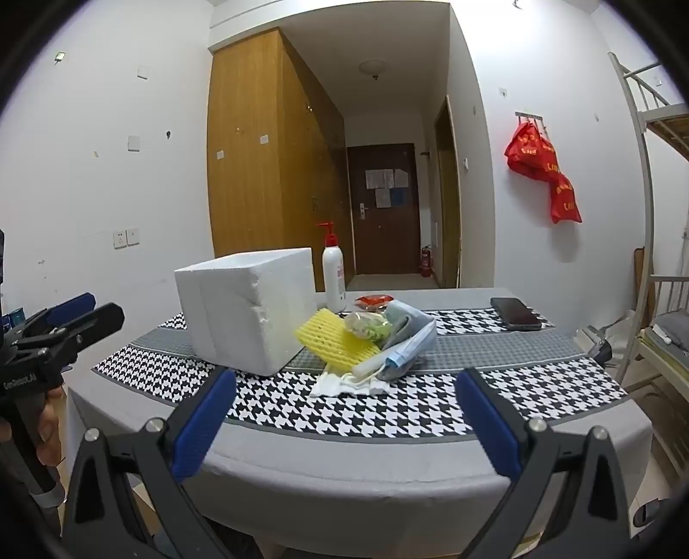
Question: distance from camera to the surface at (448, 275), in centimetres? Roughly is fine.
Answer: Its depth is about 290cm.

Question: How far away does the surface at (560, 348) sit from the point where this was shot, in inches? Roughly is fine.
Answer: Estimated at 13in.

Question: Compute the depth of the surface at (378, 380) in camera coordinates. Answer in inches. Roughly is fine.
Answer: 13in from the camera.

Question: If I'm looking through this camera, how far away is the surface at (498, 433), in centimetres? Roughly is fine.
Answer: Roughly 7cm.

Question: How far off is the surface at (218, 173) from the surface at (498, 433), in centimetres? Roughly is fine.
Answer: About 198cm apart.

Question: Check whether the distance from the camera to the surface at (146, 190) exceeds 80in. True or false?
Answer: False.

